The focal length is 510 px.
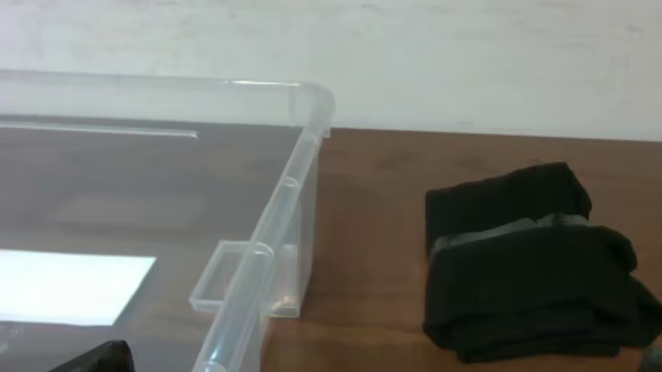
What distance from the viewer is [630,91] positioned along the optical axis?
1.852ft

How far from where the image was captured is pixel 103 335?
1.052 ft

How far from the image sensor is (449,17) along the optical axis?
1.786 ft

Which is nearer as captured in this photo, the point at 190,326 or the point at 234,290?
the point at 234,290

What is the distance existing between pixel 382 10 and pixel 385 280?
31.3 cm

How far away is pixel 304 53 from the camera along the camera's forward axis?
58.0 centimetres

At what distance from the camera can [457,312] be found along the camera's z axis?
298 millimetres

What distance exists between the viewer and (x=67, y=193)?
403mm

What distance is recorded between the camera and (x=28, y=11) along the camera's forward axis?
1.968 ft

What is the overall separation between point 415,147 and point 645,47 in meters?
0.284

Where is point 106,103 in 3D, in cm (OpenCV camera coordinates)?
(-15.4, -5.7, 36.8)

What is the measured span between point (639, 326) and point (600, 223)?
16.0 centimetres

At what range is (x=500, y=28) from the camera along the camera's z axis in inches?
21.56

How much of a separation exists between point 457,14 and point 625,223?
0.278 m

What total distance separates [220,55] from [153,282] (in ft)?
1.031

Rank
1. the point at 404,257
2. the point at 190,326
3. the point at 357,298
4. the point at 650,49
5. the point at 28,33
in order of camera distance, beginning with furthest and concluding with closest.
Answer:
the point at 28,33 > the point at 650,49 > the point at 404,257 > the point at 357,298 > the point at 190,326

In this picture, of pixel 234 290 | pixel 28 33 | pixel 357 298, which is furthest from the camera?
pixel 28 33

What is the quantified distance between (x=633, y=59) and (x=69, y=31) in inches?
25.27

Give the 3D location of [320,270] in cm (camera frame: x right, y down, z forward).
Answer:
(-0.7, 6.4, 38.8)

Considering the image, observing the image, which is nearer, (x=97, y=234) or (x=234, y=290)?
(x=234, y=290)

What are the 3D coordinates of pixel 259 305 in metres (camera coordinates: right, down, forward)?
(-0.022, 0.038, 0.162)

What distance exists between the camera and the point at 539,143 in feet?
1.913

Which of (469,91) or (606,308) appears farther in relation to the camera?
(469,91)
